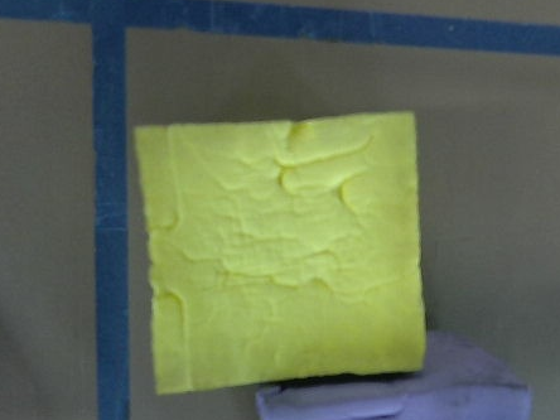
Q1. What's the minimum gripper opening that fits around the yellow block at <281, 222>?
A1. 5.9 cm

